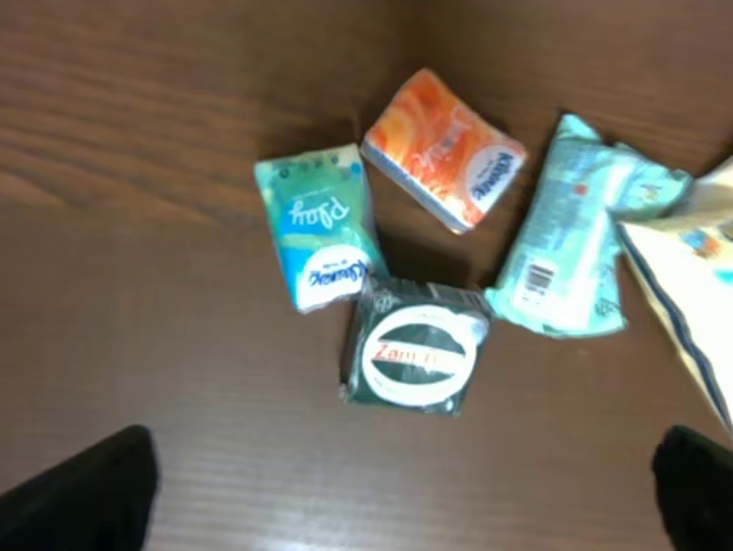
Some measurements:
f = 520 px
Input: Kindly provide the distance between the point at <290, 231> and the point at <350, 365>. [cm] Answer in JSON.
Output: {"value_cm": 7.1}
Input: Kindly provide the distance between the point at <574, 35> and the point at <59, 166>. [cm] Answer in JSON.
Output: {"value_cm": 30.0}
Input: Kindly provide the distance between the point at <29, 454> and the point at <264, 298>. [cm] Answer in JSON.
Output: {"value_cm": 13.8}
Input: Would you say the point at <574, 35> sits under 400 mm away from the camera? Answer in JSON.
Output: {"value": true}
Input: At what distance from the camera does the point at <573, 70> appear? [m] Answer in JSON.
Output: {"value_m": 0.304}
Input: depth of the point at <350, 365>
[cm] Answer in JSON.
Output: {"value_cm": 25.5}
